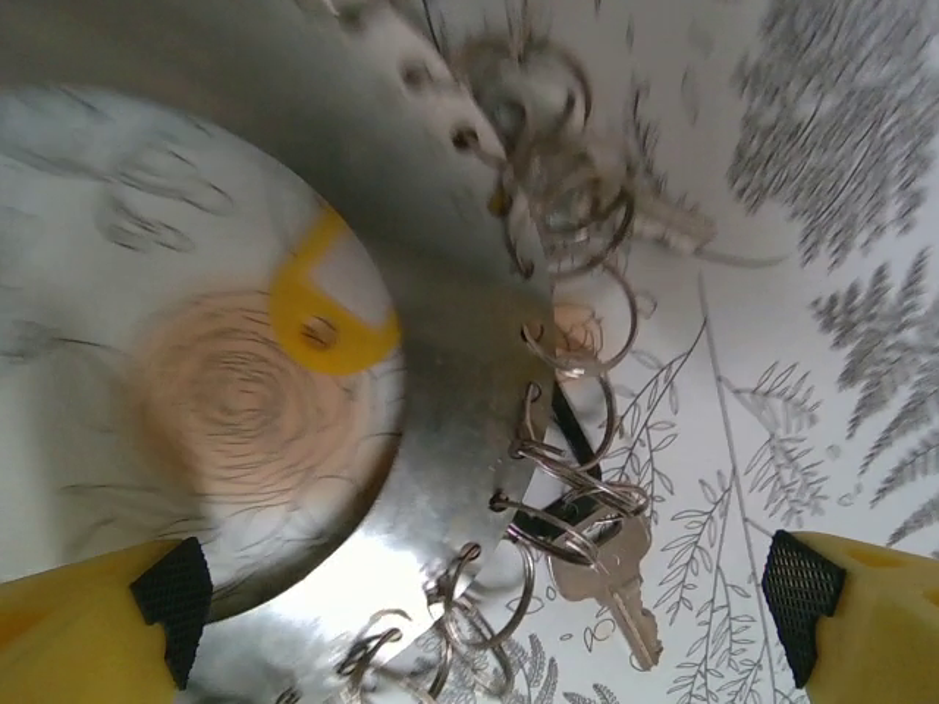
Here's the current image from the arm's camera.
Would a person carrying the yellow tag over to the metal key have to move it toward the right or the left side of the photo?
=> right
Relative to the yellow tag, is the metal key up or down in the image?
=> down
Is the yellow tag too wide for fingers limited to a 0.047m opening? True or false?
=> false
